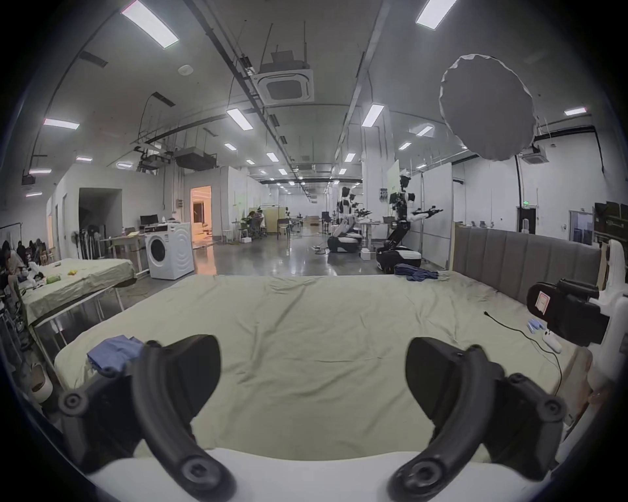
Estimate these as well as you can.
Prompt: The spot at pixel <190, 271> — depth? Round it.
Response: about 2.7 meters

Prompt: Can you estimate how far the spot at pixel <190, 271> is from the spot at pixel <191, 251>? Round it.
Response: about 0.3 meters

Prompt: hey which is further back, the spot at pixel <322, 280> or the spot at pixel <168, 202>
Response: the spot at pixel <168, 202>

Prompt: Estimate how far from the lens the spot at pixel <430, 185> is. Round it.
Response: about 2.9 meters

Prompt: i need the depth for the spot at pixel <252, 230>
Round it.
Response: about 6.7 meters

